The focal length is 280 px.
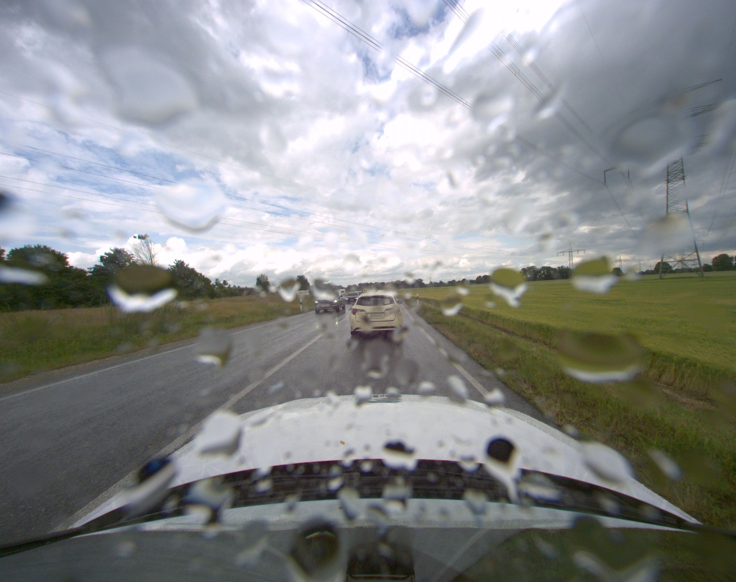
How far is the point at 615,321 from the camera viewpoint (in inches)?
470

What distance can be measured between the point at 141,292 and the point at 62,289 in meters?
21.8

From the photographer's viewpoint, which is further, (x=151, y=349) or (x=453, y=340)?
(x=151, y=349)

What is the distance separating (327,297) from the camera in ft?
71.1

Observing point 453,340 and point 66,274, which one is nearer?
point 453,340

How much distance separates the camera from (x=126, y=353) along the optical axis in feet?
26.8

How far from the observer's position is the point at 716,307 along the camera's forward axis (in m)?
16.3

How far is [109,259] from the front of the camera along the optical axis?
64.5 metres

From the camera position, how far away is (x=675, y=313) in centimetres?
1397

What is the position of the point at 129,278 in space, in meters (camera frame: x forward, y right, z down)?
(67.34, -55.78, -2.94)

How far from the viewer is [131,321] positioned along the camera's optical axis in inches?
462

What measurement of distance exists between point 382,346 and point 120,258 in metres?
84.4

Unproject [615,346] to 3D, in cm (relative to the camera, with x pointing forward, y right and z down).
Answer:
(729, 657, 144)

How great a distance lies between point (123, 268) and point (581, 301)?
8651 centimetres

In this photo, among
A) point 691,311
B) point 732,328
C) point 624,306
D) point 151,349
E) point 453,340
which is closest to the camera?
point 453,340

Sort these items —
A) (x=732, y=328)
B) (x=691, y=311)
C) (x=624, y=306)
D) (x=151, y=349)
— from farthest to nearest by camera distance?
(x=624, y=306) > (x=691, y=311) > (x=732, y=328) > (x=151, y=349)

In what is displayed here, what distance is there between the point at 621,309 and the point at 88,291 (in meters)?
73.8

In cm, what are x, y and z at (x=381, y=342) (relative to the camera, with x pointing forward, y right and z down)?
(802, 40, 146)

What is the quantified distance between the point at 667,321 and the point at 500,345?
10403 millimetres

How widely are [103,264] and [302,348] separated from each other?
8248cm

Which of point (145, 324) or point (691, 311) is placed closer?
point (145, 324)

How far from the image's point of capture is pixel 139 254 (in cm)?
7788

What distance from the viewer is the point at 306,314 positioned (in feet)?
63.9
